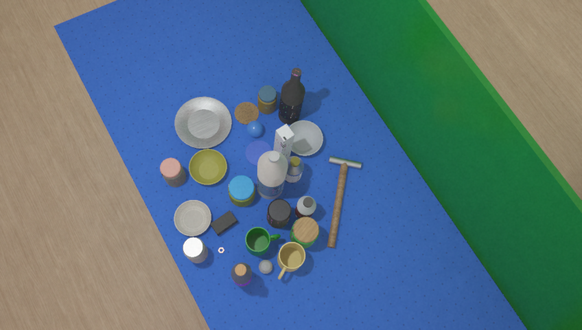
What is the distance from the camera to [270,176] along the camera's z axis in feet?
4.27

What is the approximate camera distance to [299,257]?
4.842 ft

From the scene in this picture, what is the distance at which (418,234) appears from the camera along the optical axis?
153.4 cm

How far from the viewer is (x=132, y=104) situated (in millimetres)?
1600

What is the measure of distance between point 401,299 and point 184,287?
1140mm

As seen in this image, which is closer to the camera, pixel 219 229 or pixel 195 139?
pixel 219 229

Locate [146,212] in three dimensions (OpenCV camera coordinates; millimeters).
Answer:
(-720, 238, 2293)

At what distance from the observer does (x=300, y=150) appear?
158.8 centimetres

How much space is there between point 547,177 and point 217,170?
968mm

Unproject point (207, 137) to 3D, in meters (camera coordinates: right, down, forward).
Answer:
(-0.286, -0.093, 1.579)

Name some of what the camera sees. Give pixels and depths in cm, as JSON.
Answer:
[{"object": "bottle", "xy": [241, 274], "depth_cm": 122.4}, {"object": "ball", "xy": [254, 128], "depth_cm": 154.8}, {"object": "jar", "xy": [267, 100], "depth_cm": 153.0}]

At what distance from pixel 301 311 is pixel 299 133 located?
591 millimetres

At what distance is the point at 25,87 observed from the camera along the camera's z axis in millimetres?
2450

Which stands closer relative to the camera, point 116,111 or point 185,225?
point 185,225

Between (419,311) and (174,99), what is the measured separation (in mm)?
1084

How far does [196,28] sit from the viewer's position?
1.72 meters

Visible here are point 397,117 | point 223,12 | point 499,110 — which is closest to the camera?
point 499,110

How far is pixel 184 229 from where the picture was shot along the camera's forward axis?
146.9cm
